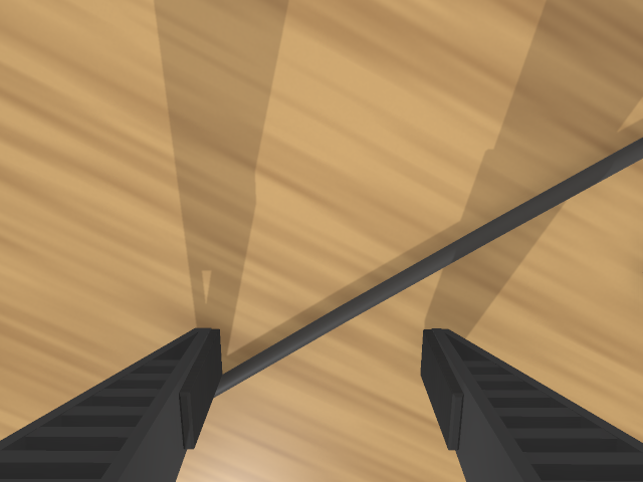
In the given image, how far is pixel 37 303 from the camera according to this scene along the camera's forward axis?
11.6 cm

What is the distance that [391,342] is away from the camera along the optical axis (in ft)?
0.387

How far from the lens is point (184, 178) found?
0.107 meters

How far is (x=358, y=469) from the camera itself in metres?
0.129

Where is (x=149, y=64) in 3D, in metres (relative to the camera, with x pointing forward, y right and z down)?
(0.100, -0.036, -0.037)

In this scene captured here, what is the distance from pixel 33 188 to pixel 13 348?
0.042 m

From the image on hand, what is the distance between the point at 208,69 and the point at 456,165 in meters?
0.057

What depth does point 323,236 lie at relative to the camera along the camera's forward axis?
0.111m

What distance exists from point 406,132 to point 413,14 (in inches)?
0.92

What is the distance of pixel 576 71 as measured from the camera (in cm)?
10.0

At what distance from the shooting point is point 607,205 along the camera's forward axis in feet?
0.354

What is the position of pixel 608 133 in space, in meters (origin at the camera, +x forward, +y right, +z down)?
(0.103, 0.062, -0.023)

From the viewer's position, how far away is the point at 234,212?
0.109 metres

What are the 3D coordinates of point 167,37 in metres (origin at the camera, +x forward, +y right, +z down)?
(0.099, -0.032, -0.042)

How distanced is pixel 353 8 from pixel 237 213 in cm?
5.0

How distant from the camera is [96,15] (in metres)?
0.098
